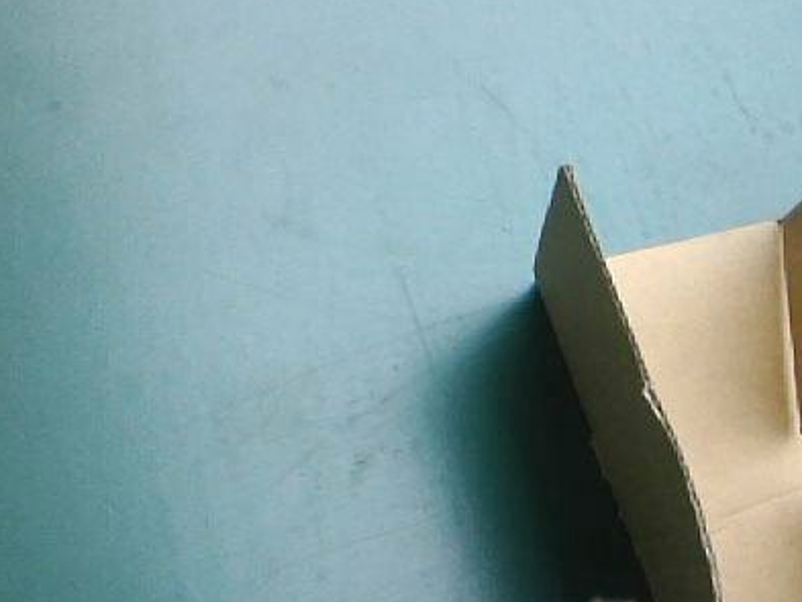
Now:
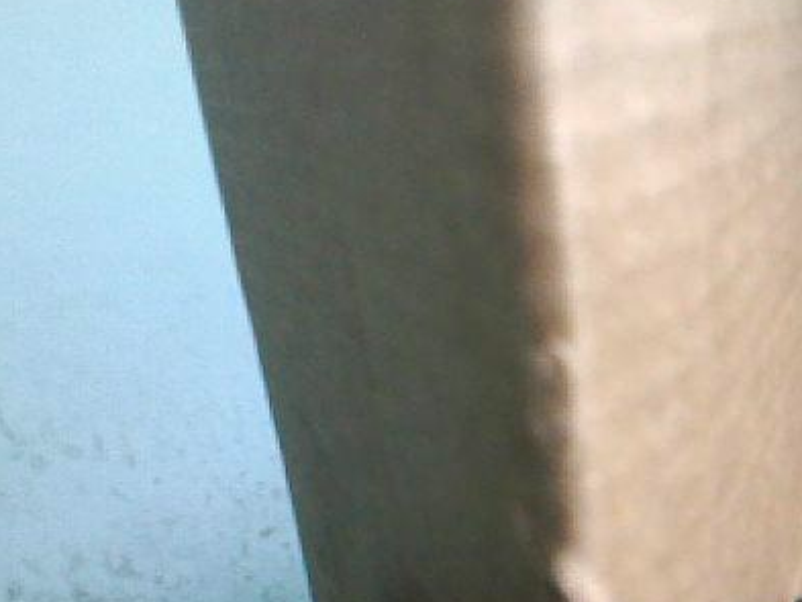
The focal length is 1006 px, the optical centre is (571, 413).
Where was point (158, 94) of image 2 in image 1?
out of view
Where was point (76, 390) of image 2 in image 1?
[779, 75]
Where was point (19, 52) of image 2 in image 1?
out of view
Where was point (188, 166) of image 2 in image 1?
out of view
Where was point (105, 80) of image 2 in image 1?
out of view
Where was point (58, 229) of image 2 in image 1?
out of view
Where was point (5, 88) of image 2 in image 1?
out of view
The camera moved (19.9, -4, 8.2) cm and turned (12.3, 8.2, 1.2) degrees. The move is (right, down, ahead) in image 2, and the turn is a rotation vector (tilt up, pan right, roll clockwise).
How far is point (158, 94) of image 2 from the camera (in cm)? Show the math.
Same point in image 1: out of view, so can't triangulate
Depth ≈ 44.1 cm
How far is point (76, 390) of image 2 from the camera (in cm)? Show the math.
Same point in image 1: (779, 75)
Lens distortion: small
Without the rotation = (779, 75) rotated by (-12.3, -8.2, -1.2) degrees = (621, 304)
Disparity in x = 621 − 76 = 545 px
Pixels from centre = 621 − 571 = 50 px
Depth = (focal length × move right − pixels from centre × move ahead) / disparity = (1006 × 19.9 − 50 × 8.2) / 545 = (20019.4 − 410) / 545 = 19609.4 / 545 = 36.0 cm
